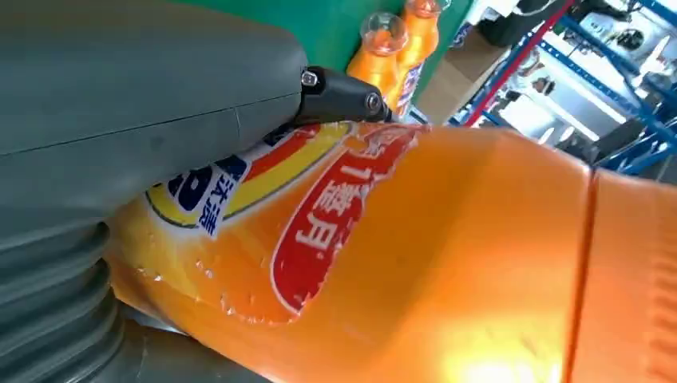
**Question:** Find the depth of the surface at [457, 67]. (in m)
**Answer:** Approximately 0.897 meters

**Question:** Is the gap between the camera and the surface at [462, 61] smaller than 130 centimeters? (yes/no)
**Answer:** Yes

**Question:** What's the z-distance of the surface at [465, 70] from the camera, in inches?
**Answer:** Approximately 35.4 inches

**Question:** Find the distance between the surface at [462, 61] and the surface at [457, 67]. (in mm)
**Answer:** Approximately 26 millimeters

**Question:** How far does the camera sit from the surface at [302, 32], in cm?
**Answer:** Approximately 36.8 centimeters

